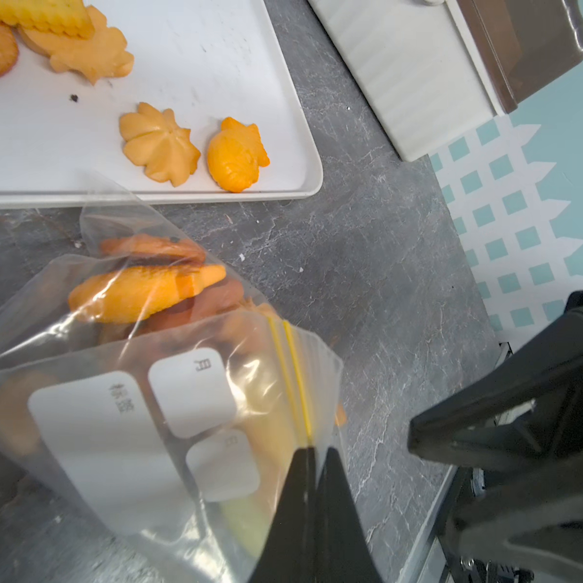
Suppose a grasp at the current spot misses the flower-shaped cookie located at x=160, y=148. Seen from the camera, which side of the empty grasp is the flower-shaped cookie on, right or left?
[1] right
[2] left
[2] left
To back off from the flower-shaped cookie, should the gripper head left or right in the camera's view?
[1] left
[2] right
[2] right
